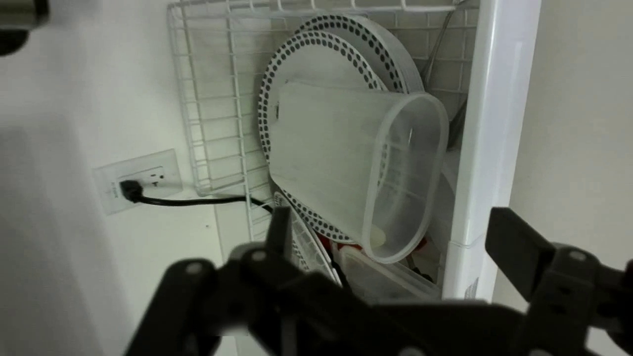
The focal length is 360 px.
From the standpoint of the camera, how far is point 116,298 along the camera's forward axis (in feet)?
1.84

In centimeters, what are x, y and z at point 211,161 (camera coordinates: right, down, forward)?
(-18.0, -3.0, 60.5)

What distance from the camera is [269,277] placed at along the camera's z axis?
0.10m

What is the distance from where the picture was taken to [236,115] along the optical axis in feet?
2.01

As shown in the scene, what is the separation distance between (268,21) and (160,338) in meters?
0.60

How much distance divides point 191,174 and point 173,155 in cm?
4.4

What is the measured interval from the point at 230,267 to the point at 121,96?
1.531 feet

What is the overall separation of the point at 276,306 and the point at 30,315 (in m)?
0.56

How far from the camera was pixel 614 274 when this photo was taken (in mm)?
114

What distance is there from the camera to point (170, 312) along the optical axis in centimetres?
8.9

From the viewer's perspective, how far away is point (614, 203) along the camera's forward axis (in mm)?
378

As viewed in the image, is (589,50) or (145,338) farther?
(589,50)

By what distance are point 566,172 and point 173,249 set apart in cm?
56.7

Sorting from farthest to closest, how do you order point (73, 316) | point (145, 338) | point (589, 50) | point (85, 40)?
point (73, 316), point (85, 40), point (589, 50), point (145, 338)

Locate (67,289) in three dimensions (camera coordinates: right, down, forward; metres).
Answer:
(-0.355, 0.155, 0.509)

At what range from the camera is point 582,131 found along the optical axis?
15.04 inches

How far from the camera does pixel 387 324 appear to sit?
7.7 centimetres

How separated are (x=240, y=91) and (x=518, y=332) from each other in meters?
0.58

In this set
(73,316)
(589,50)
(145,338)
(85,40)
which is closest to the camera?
(145,338)

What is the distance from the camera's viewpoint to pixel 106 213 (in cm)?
51.6

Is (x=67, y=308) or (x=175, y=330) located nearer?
(x=175, y=330)

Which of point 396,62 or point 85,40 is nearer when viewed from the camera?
point 396,62

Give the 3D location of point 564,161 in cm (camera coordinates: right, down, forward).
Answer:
(27.1, -2.0, 40.3)
